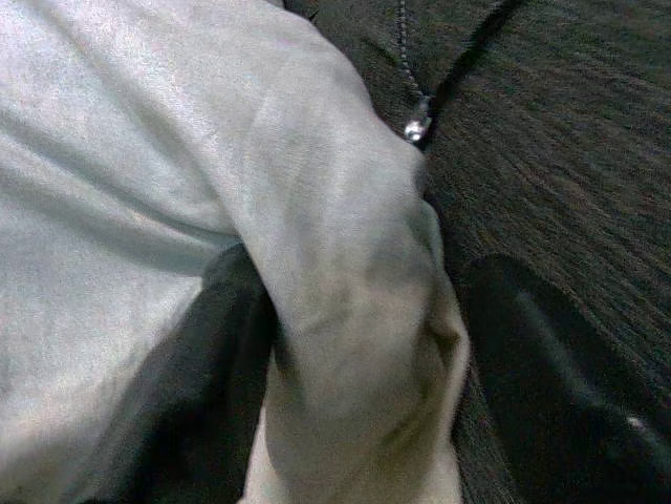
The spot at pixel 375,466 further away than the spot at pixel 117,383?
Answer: yes
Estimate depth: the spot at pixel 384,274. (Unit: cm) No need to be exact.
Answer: It's about 9 centimetres away.
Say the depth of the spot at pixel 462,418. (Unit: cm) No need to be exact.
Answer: Looks like 11 centimetres.
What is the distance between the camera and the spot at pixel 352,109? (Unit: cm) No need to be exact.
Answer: 11 centimetres or so.
